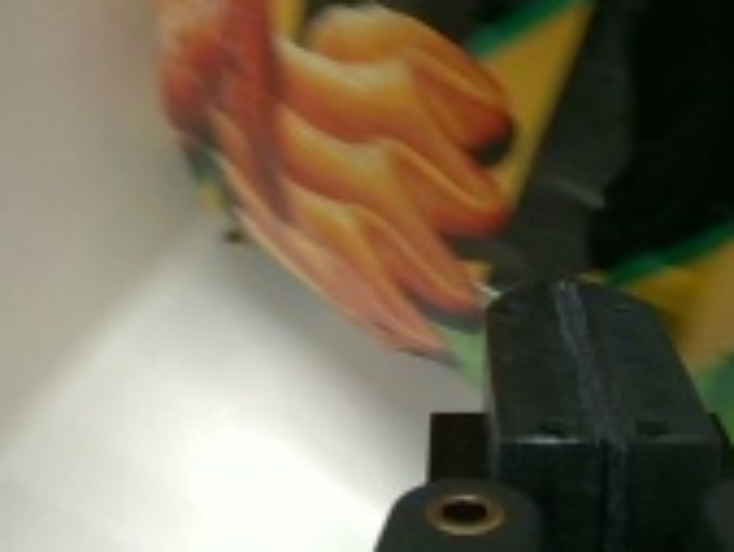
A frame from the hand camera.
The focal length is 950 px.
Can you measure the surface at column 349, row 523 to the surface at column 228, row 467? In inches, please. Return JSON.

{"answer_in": 1.0}

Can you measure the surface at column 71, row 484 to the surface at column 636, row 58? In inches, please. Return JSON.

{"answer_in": 5.1}

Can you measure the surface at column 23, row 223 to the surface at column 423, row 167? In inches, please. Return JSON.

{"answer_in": 3.5}

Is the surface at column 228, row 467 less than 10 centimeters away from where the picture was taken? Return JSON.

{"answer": false}

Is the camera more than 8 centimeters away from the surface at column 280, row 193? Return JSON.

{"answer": true}

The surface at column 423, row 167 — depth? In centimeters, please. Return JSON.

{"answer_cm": 12.9}

